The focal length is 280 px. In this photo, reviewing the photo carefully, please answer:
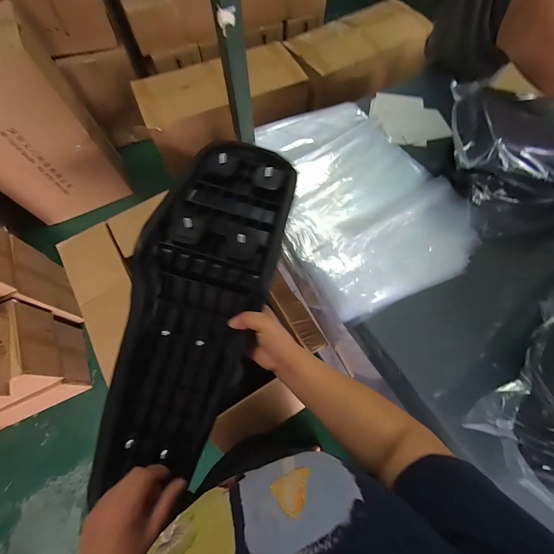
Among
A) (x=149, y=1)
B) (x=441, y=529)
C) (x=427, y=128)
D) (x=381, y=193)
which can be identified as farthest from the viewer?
(x=149, y=1)

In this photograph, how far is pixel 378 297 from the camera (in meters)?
0.608

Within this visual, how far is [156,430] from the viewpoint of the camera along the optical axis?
0.401m

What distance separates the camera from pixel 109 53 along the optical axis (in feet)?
4.385

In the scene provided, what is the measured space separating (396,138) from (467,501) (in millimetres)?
820

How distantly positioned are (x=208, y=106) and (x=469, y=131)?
1.135 meters

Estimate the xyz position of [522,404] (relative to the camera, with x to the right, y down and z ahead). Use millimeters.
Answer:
(362, 187, 408)

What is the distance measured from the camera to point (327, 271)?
0.631 metres

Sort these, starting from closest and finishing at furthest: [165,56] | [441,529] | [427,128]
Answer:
[441,529]
[427,128]
[165,56]

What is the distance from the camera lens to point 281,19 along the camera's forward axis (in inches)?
58.43

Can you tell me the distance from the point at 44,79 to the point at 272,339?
4.380 feet

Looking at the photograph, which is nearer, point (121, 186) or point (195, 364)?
point (195, 364)

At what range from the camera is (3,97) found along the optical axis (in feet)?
3.293

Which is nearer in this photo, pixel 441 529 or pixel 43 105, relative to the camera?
pixel 441 529

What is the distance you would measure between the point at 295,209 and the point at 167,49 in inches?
51.87

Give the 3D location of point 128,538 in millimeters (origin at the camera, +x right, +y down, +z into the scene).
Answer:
(-164, 288, 305)

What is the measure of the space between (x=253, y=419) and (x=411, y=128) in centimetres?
94.4

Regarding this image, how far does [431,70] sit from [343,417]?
1113 millimetres

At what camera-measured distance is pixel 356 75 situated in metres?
1.413

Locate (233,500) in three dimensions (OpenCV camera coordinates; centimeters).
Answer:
(-3.9, 20.1, 24.9)

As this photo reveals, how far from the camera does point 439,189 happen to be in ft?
2.363

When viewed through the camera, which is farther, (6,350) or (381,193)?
(6,350)

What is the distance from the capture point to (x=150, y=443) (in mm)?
396
